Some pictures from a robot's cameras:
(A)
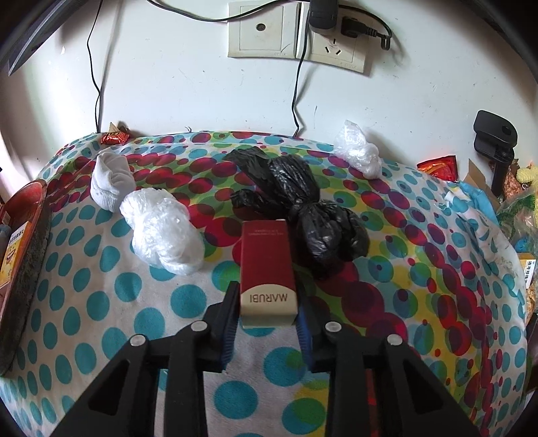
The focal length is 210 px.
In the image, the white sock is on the left.
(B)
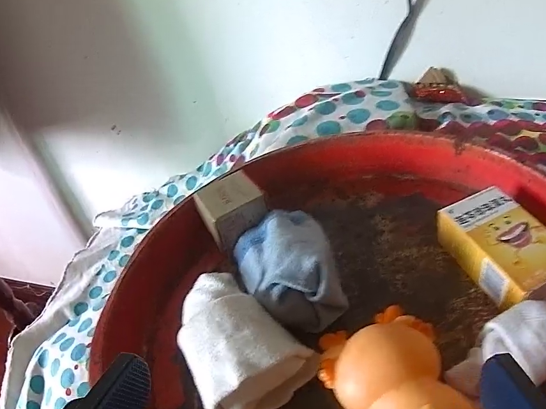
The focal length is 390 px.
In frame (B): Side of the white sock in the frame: right.
